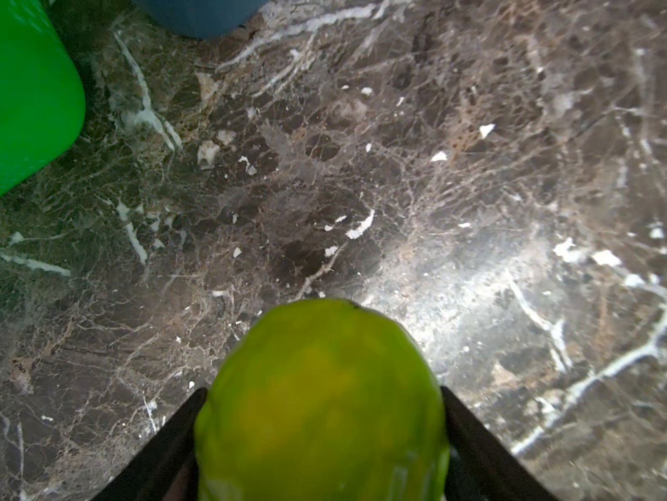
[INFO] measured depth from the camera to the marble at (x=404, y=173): 7 inches.
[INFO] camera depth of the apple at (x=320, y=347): 3 inches.
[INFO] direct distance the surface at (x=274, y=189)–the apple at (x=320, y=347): 5 inches.
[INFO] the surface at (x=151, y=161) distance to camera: 7 inches.
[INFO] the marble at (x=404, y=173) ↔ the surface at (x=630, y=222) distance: 5 inches.
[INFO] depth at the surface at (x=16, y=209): 7 inches.
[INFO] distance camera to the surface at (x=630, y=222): 7 inches.
